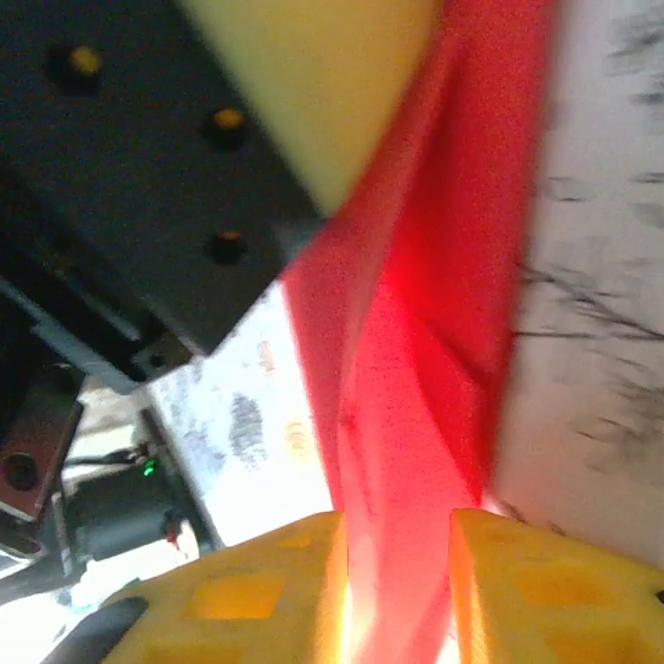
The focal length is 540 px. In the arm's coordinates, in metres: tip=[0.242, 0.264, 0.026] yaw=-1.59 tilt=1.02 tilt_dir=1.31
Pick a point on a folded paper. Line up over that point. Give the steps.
Folded paper: pixel (417, 346)
Spot straight below the gripper: (462, 512)
Error right in the picture ~ -0.012 m
Error up in the picture ~ 0.031 m
Picture right, in the arm's axes = (cos(yaw), sin(yaw)) = (cos(-1.59), sin(-1.59)) = (-0.019, -1.000)
Picture up, in the arm's axes = (-sin(yaw), cos(yaw)) = (1.000, -0.019)
Move = error right * picture right + error up * picture up = -0.012 * (-0.019, -1.000) + 0.031 * (1.000, -0.019) = (0.031, 0.011) m
New position = tip + move = (0.242, 0.264) + (0.031, 0.011) = (0.273, 0.275) m
Length of the move = sqrt(0.031**2 + 0.011**2) = 0.033 m
Lined up to begin with (within 0.02 m)? 0.033 >= 0.02, so no
